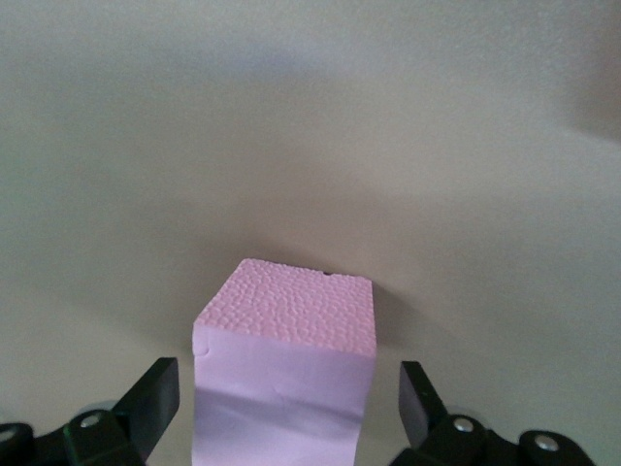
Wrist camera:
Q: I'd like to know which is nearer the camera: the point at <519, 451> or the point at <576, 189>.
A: The point at <519, 451>
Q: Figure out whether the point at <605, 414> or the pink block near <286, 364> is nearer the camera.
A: The pink block near <286, 364>
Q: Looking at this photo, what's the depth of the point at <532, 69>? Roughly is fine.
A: About 12 centimetres
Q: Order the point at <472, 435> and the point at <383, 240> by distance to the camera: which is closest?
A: The point at <472, 435>
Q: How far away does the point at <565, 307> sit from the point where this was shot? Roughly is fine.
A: About 16 centimetres
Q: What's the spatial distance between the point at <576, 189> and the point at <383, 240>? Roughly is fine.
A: About 7 centimetres
